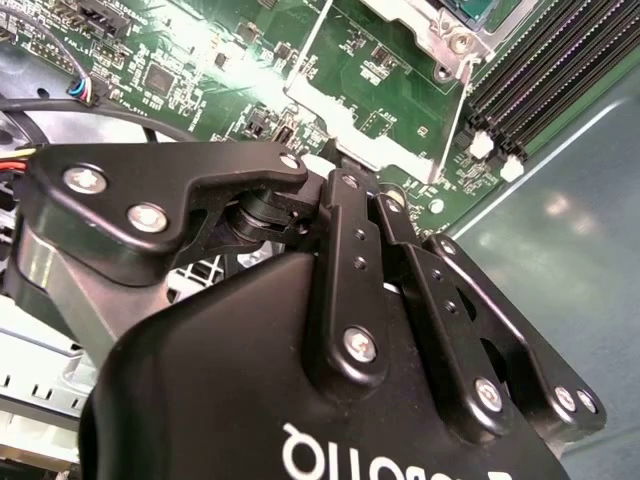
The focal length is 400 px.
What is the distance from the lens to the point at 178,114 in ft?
0.60

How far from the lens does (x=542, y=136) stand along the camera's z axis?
0.598 feet

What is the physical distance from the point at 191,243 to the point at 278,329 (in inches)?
1.52

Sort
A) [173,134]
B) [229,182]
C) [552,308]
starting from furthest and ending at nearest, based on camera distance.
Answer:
1. [552,308]
2. [173,134]
3. [229,182]

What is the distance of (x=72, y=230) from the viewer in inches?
2.71

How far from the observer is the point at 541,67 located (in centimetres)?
16.2

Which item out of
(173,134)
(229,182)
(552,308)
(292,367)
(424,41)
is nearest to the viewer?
(292,367)

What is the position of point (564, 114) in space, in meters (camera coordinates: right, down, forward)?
(0.110, -0.055, 0.175)

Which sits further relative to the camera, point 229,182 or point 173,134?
point 173,134

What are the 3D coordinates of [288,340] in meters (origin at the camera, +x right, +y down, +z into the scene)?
(-0.005, 0.018, 0.072)

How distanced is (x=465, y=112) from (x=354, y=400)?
5.70 inches

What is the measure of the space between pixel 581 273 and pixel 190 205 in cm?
26.2

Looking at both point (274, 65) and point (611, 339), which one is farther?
point (611, 339)

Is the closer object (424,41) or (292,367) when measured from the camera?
(292,367)

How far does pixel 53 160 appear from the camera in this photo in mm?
72

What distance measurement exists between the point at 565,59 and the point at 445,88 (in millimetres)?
48

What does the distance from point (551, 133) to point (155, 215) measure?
0.591ft

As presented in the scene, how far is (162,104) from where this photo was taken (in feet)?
0.60

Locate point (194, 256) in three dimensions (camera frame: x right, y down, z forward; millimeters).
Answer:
(-32, 5, 102)

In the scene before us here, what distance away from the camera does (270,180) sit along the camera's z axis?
0.360ft

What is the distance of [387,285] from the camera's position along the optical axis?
105mm

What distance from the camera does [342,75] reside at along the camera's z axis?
0.17 metres

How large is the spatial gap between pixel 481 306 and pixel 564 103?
0.12m
